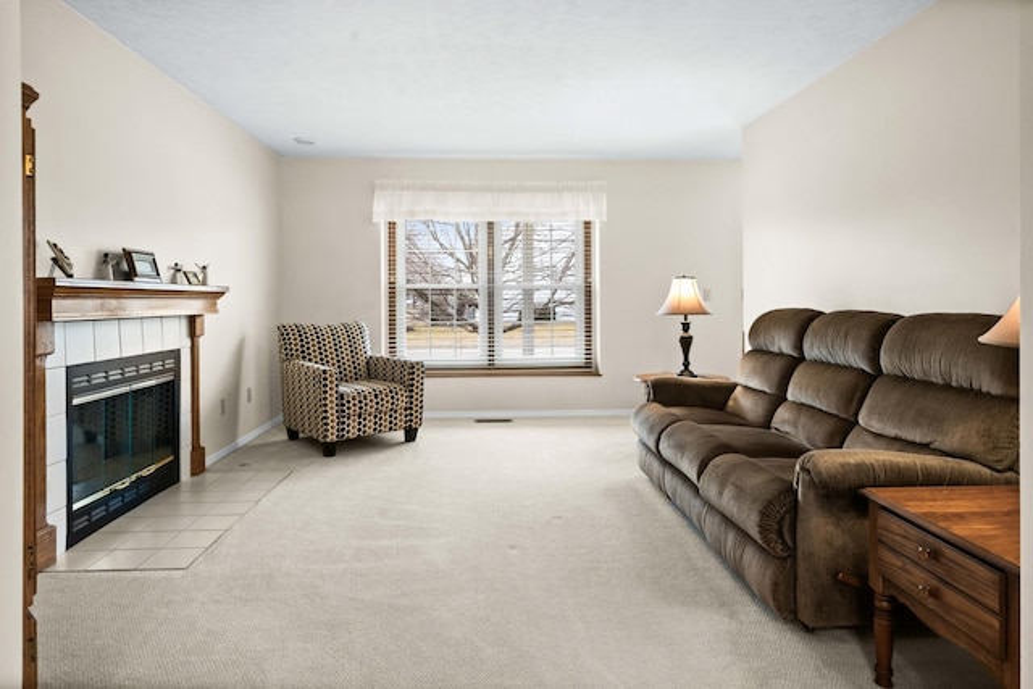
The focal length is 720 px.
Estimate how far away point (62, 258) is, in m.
3.092
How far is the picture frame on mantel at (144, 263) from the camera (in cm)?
382.6
